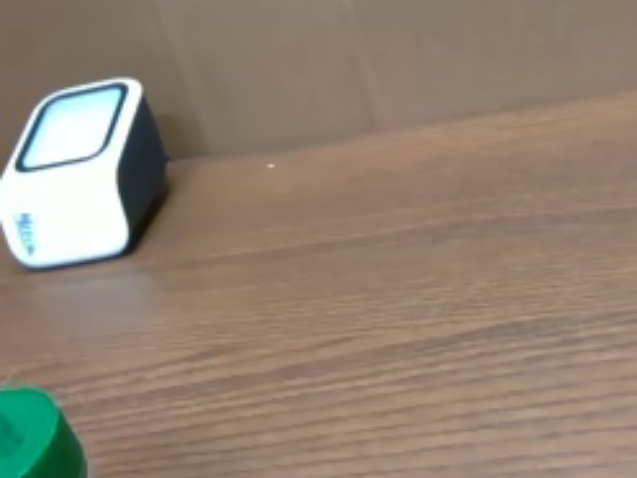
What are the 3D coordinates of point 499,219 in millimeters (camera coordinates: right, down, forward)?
(109, -12, 490)

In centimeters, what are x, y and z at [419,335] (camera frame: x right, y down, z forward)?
(5.2, 4.8, 42.0)

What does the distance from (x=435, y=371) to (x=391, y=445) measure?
47 millimetres

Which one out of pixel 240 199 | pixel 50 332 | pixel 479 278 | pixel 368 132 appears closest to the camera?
pixel 479 278

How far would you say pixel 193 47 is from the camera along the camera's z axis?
26.00 inches

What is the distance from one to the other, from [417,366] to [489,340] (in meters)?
0.04

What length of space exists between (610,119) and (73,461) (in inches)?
16.38

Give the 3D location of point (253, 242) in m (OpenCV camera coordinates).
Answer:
(-0.041, 0.002, 0.554)

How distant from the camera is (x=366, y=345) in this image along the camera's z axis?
16.81 inches

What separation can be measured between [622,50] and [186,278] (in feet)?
1.12

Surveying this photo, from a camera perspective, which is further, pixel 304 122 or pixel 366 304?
pixel 304 122

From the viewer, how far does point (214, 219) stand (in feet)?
1.97

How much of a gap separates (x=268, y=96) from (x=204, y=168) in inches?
3.12

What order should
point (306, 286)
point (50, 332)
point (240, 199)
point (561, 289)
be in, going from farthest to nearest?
point (240, 199) → point (50, 332) → point (306, 286) → point (561, 289)

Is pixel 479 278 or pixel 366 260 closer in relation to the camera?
pixel 479 278

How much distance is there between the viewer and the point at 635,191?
1.546 ft

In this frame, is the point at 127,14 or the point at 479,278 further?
the point at 127,14

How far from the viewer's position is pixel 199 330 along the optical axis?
1.589ft

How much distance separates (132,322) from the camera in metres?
0.51

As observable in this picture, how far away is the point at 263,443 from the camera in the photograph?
0.39 m

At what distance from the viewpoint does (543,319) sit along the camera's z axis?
1.314 feet

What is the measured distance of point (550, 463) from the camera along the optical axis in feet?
1.07

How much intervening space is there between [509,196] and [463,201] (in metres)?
0.03
